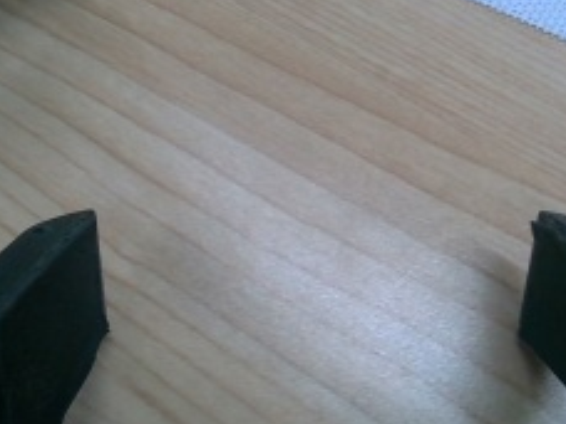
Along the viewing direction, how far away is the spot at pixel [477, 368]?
approximately 10.0 cm

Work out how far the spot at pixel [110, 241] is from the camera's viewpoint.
approximately 11.0 cm

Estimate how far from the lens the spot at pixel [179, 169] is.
approximately 11.7 cm

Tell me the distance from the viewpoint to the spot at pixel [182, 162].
approximately 11.7 cm

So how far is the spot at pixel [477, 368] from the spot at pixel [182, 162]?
approximately 7.2 cm

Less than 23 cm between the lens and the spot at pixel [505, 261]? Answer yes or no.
yes

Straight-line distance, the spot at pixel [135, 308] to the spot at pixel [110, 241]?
approximately 1.6 cm

